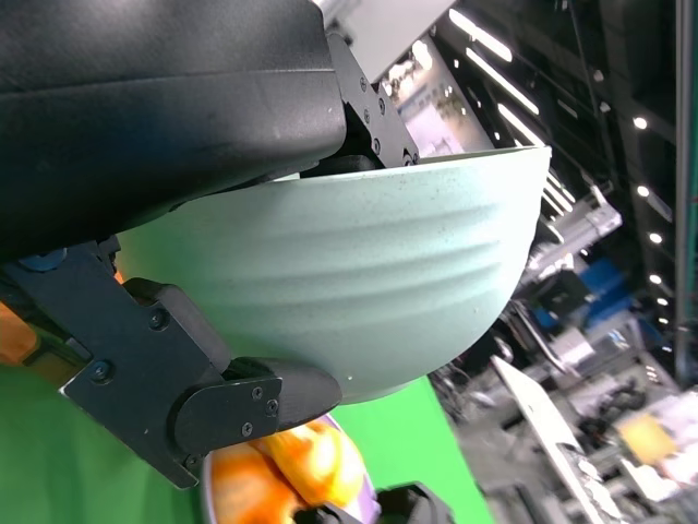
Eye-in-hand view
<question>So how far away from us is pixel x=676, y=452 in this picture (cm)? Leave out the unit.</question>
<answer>114.9</answer>
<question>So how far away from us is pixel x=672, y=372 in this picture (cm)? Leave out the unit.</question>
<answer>525.6</answer>
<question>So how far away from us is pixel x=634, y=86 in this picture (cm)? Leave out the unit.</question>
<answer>401.6</answer>
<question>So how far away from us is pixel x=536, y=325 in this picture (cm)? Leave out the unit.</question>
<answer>325.3</answer>
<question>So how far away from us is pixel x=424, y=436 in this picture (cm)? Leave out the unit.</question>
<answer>63.6</answer>
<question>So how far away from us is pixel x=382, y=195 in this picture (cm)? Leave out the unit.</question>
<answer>9.3</answer>
